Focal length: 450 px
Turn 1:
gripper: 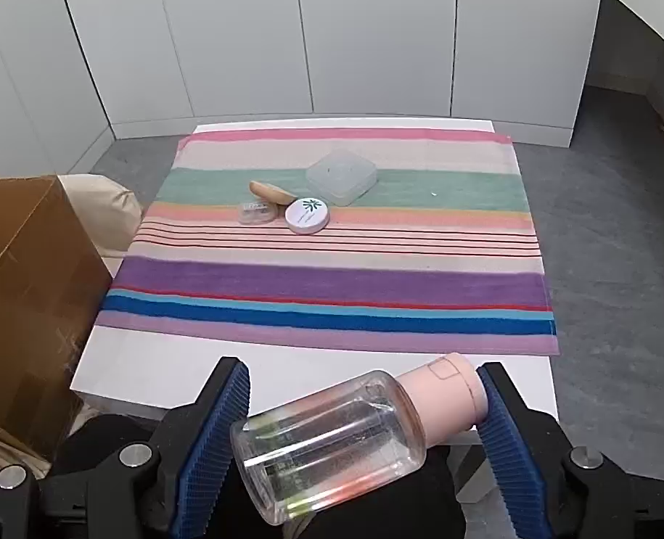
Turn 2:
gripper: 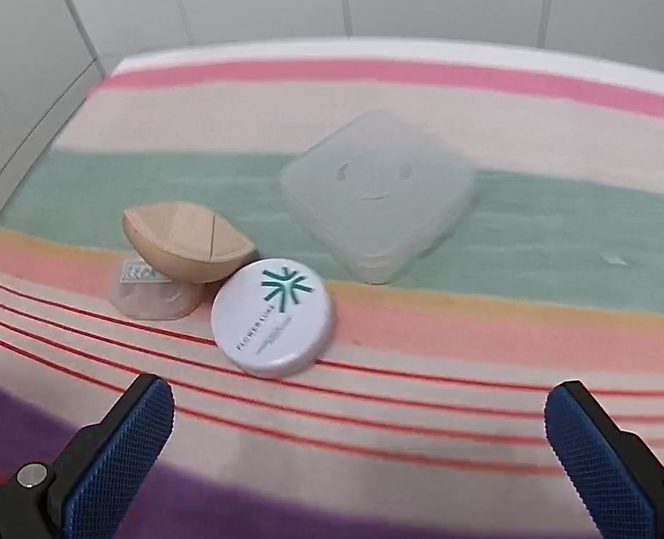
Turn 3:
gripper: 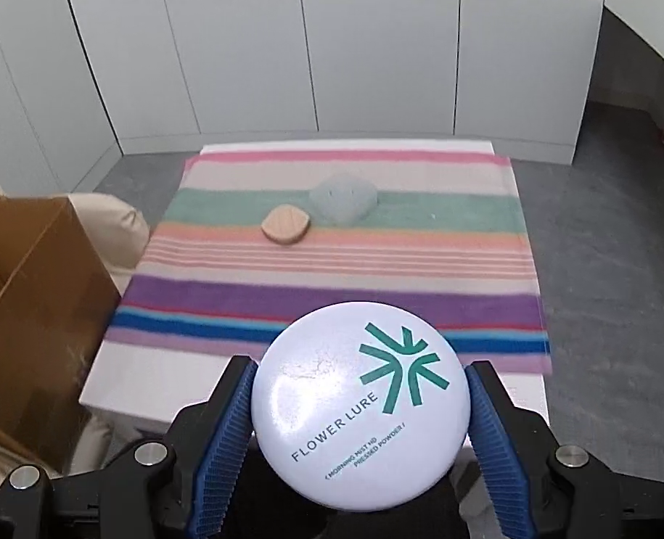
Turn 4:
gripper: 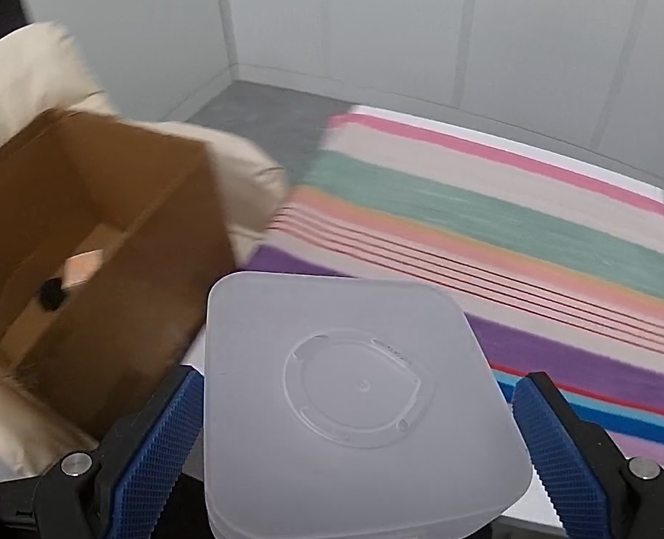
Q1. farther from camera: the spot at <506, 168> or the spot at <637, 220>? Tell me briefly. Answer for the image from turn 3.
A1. I'd go with the spot at <637, 220>.

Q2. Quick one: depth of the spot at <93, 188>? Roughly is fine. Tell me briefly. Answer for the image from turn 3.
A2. I'd estimate 160 cm.

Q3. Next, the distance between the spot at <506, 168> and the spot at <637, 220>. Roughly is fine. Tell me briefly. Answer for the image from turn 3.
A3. 85 cm

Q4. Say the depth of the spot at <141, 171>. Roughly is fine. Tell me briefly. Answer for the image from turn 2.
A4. 29 cm.

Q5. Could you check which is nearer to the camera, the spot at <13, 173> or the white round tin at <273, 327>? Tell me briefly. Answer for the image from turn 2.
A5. The nearer one is the white round tin at <273, 327>.

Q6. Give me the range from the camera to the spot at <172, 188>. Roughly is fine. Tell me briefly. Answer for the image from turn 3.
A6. 153 cm.

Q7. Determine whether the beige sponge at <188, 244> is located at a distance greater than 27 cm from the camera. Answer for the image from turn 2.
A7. No

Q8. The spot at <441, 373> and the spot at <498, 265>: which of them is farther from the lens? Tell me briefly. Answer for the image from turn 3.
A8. The spot at <498, 265>, it's more distant.

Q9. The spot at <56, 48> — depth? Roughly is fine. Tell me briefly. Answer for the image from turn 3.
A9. The depth is 125 cm.

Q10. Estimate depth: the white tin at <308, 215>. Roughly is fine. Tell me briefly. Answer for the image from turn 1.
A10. The white tin at <308, 215> sits about 59 cm away.

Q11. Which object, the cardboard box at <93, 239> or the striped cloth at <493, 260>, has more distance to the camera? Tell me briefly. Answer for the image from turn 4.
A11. The cardboard box is the farther one.

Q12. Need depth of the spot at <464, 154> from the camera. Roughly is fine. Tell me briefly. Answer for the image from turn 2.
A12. About 26 cm.

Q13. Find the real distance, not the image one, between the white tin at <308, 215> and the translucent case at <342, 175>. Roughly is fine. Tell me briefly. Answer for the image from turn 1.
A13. About 8 cm, straight-line.

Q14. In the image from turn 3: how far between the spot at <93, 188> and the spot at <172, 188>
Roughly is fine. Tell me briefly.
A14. Close to 39 cm.

